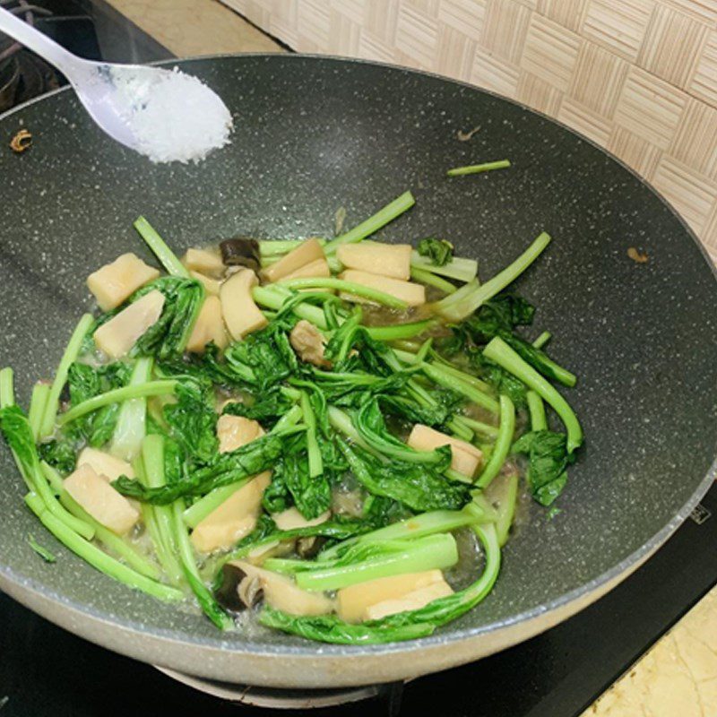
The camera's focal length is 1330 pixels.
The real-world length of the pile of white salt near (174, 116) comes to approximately 6 cm.
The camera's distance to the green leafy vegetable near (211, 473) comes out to 50 cm.
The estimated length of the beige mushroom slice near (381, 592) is 4 cm.
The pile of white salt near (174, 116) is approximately 4 cm in width.
